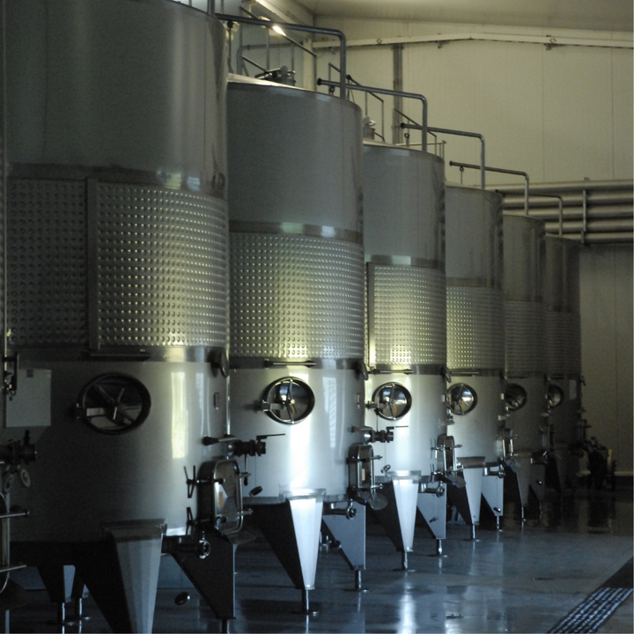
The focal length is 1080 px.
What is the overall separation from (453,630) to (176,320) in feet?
9.18

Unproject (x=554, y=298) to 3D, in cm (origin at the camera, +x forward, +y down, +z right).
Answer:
(1571, -26, 344)

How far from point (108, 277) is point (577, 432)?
38.3ft

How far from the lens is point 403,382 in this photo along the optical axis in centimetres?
980

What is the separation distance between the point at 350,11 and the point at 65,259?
44.2 ft

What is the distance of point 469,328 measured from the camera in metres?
11.9

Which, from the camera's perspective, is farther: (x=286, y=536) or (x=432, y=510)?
(x=432, y=510)

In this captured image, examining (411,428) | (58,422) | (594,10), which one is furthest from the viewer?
(594,10)

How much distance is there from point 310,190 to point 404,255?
214 cm

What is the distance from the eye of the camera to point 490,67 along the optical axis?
1839 cm

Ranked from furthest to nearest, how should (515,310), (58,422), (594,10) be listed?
(594,10) → (515,310) → (58,422)

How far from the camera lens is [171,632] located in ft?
22.6

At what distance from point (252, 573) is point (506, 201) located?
10.1 m

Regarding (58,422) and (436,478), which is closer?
(58,422)

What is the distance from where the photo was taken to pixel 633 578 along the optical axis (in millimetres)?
8914

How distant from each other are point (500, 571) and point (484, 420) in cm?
295

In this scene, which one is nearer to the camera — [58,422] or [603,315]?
[58,422]

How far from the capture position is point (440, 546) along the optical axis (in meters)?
10.3

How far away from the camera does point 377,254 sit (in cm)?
959

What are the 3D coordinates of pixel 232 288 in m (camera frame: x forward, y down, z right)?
(7.55, -0.20, -0.59)

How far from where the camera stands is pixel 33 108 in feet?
18.7

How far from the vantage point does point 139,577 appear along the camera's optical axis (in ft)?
18.7

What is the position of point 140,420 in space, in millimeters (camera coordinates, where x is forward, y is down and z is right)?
(5805, 555, -947)
